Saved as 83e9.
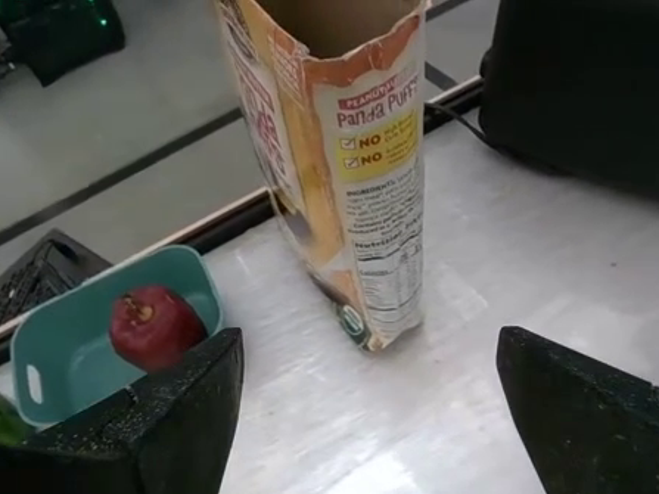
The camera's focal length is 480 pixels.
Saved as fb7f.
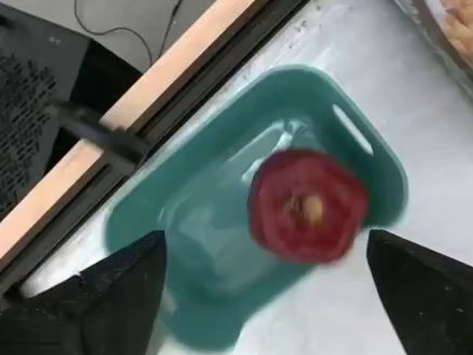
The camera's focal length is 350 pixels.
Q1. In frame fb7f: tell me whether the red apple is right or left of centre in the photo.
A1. right

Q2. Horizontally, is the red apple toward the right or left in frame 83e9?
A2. left

